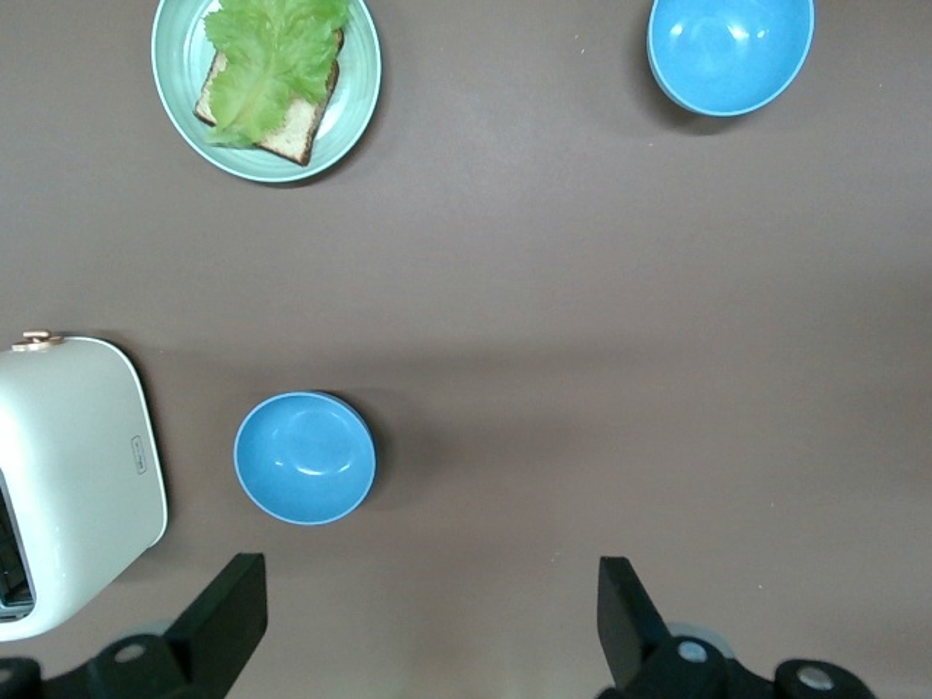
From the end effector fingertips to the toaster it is 444mm.
